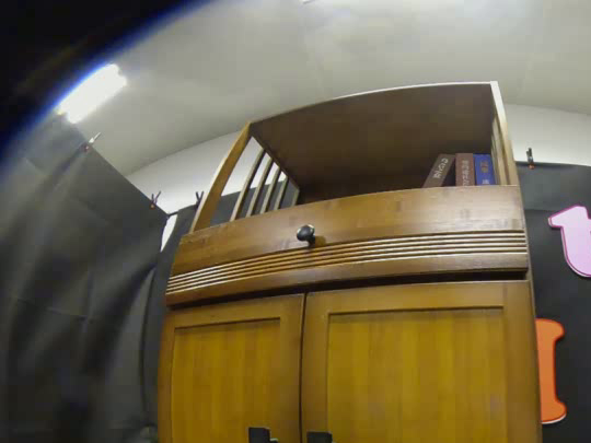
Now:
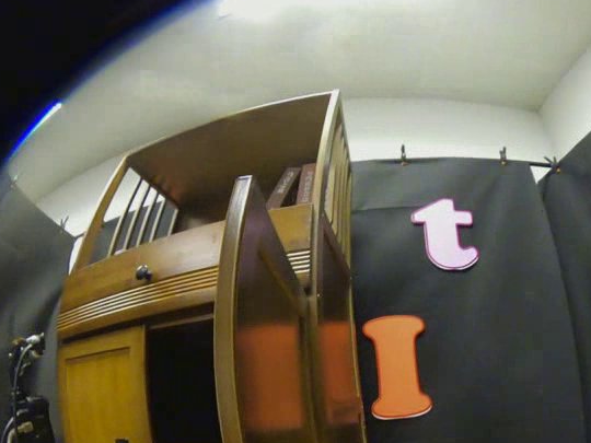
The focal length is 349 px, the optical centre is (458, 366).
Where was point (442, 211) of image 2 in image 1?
[577, 218]
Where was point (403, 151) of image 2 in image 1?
[529, 155]
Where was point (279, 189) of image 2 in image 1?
[435, 174]
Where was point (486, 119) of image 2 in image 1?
[590, 130]
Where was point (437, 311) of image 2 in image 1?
[575, 317]
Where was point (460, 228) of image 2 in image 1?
out of view
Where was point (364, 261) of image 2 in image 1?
hidden
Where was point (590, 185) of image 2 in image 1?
out of view
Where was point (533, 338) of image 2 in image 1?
out of view
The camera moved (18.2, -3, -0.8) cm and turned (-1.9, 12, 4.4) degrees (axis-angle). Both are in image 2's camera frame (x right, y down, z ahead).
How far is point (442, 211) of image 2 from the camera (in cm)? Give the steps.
Same point in image 1: (577, 218)
Lens distortion: too large to triangulate
Estimated depth ≈ 104.8 cm
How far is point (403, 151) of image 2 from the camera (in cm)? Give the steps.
Same point in image 1: (529, 155)
Lens distortion: too large to triangulate
Estimated depth ≈ 110.0 cm
